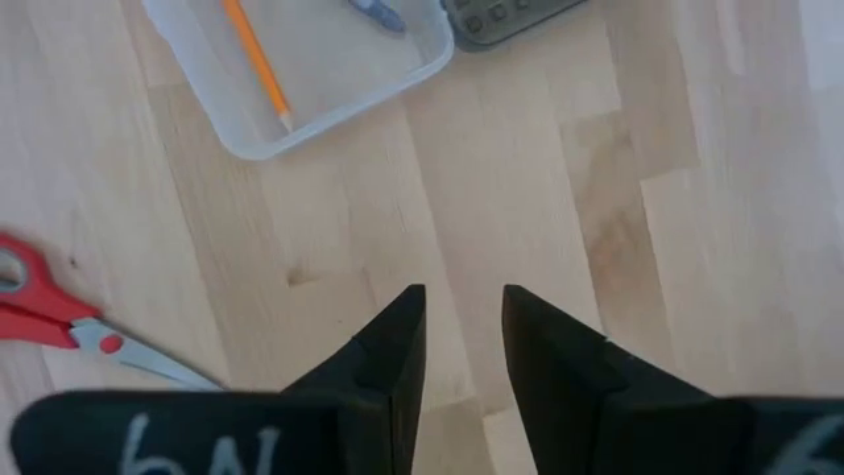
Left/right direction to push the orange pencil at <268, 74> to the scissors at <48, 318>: left.
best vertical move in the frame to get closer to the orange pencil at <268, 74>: up
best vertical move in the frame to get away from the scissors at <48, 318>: up
